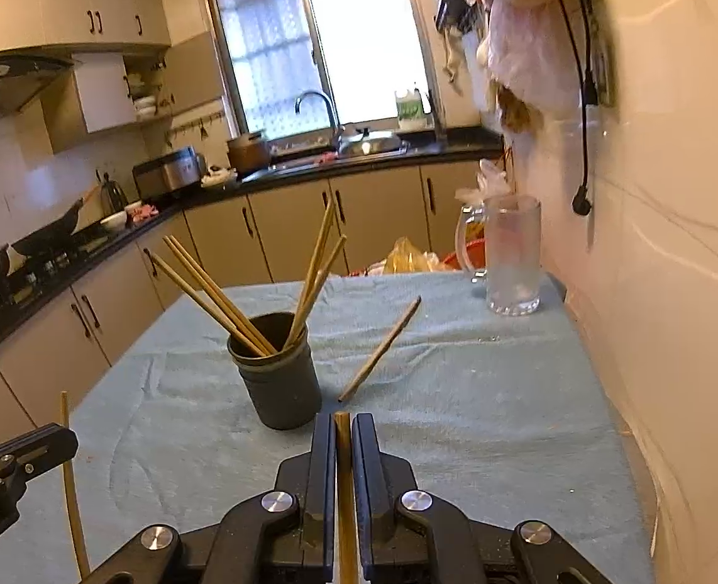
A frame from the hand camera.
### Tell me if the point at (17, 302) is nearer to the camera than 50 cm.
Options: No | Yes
No

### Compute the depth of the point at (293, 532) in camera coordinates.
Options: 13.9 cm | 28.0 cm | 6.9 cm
6.9 cm

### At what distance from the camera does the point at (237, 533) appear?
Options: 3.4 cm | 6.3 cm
6.3 cm

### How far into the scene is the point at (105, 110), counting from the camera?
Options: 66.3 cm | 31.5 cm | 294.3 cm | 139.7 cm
139.7 cm

